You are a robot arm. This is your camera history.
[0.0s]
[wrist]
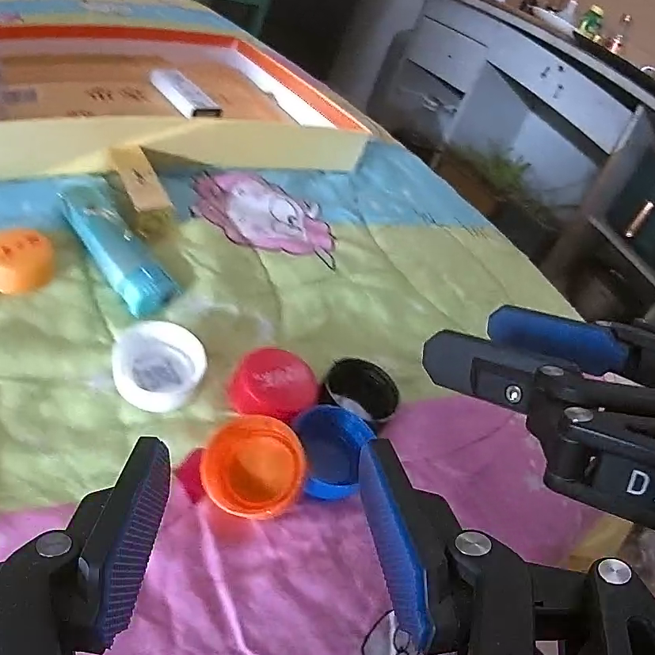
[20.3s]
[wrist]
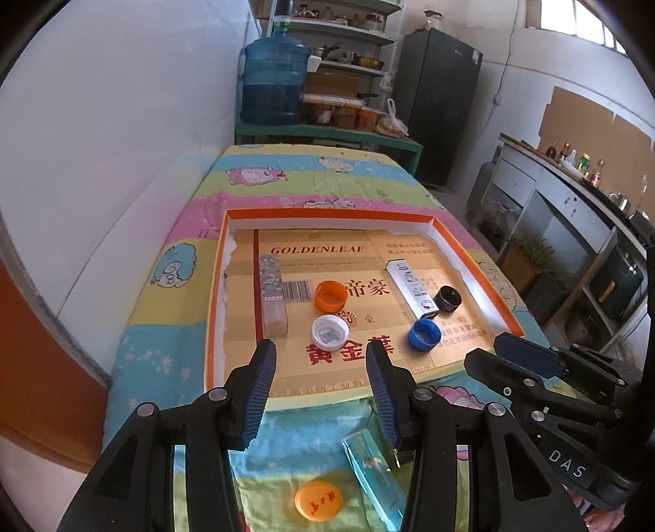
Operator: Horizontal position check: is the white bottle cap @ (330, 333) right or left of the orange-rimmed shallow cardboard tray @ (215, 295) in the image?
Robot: right
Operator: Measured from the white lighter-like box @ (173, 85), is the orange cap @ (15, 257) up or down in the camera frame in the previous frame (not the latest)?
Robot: down
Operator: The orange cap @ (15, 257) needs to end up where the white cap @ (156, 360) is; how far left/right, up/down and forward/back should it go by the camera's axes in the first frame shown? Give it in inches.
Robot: right by 2.4 / down by 1.5 / back by 0.2
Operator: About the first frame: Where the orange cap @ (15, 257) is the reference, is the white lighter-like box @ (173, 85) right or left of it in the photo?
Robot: right
